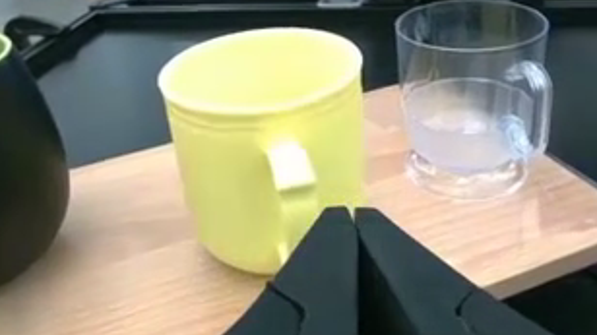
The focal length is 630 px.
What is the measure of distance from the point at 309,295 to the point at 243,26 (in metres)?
0.672

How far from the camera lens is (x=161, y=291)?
0.958ft

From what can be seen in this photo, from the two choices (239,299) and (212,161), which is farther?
(239,299)

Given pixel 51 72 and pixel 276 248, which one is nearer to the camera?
pixel 276 248

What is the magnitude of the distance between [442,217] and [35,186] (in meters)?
0.196

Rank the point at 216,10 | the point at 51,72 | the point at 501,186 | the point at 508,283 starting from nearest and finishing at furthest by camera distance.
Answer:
the point at 508,283, the point at 501,186, the point at 51,72, the point at 216,10

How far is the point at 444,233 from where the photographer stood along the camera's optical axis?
30.7 centimetres

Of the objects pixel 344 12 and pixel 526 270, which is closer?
pixel 526 270

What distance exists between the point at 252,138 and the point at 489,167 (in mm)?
144

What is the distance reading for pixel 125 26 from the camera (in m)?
0.767

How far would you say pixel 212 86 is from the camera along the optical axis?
297 mm

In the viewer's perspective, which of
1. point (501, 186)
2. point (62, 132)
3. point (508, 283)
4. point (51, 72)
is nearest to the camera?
point (508, 283)

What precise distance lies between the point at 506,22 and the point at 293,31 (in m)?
0.114

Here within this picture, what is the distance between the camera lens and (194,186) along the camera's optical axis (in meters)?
0.272

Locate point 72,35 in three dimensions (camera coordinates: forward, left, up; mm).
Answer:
(722, 263, 154)

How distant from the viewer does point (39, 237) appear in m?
0.301

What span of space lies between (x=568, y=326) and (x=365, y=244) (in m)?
0.254

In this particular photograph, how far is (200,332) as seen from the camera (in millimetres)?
268

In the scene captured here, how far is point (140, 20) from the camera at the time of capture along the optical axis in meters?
0.768

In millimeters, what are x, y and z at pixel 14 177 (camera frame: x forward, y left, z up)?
(274, 125, -4)

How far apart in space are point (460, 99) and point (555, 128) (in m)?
0.188

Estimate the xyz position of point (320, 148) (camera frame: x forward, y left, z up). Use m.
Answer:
(0.250, -0.009, 0.008)

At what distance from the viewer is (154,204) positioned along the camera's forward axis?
13.90 inches
